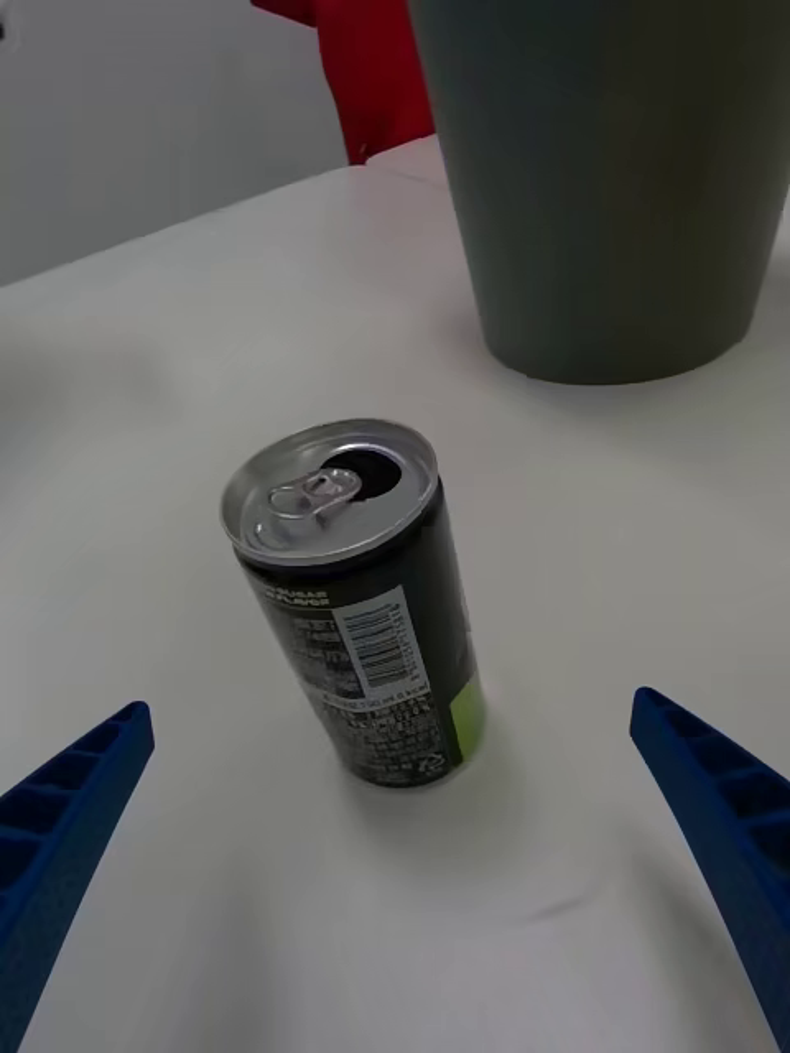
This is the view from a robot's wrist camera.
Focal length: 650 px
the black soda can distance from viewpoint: 13.9 centimeters.
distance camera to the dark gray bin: 26.8 centimeters.
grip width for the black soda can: 4.7 centimeters.
